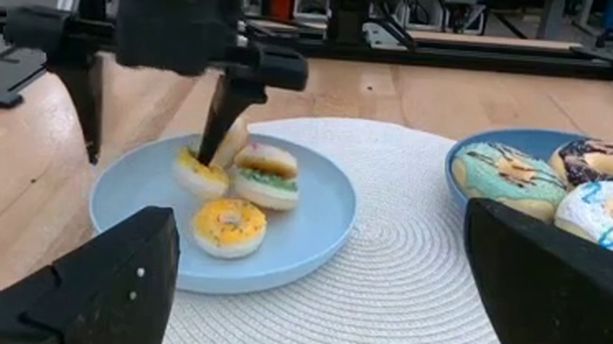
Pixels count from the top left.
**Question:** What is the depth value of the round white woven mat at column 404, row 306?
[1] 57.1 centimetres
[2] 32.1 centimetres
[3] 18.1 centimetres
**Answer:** 2

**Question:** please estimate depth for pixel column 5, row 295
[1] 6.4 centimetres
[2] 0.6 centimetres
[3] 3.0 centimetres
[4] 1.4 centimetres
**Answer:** 1

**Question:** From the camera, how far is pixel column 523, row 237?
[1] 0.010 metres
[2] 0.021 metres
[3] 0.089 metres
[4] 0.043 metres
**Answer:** 3

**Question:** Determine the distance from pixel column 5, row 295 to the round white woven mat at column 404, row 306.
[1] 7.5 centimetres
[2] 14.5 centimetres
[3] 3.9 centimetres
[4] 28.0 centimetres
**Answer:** 4

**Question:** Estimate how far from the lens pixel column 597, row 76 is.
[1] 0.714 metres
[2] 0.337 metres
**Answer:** 1

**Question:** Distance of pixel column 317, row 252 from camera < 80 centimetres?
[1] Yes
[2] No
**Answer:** 1

